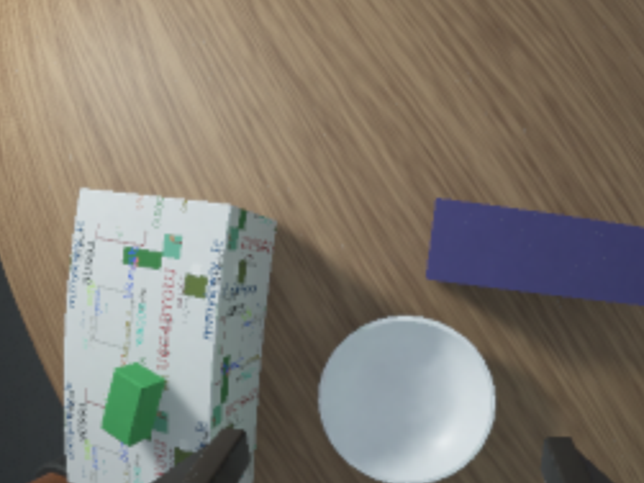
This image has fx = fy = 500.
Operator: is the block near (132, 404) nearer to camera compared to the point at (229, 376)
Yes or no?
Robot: Yes.
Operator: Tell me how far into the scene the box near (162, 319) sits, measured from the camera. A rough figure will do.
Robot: Depth: 29 centimetres.
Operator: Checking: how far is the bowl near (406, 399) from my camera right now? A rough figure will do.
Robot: I'd estimate 33 centimetres.
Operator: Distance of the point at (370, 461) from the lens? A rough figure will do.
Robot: I'd estimate 32 centimetres.
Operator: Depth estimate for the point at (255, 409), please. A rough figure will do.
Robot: It's 36 centimetres away.
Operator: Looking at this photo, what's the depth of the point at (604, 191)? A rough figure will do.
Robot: I'd estimate 31 centimetres.
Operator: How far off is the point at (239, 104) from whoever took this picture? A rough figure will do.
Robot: Roughly 38 centimetres from the viewpoint.
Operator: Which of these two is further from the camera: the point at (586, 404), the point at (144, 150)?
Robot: The point at (144, 150), by depth.
